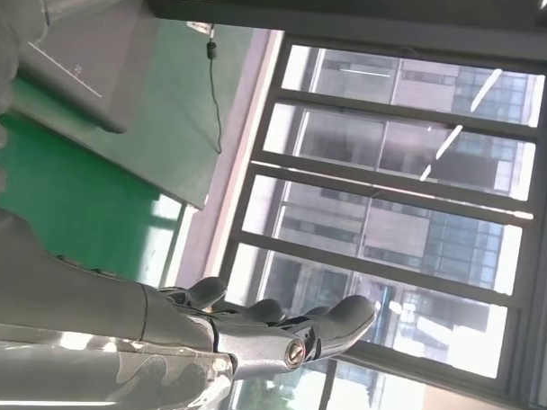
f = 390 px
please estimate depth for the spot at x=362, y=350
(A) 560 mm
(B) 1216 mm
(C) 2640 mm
C

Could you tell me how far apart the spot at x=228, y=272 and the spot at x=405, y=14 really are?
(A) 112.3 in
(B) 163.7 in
A

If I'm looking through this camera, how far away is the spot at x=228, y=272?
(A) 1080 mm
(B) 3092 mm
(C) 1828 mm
B

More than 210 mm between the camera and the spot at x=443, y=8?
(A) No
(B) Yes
B

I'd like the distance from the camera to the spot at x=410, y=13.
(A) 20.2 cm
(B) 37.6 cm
B

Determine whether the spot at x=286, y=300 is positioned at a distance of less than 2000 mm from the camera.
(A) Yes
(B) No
B

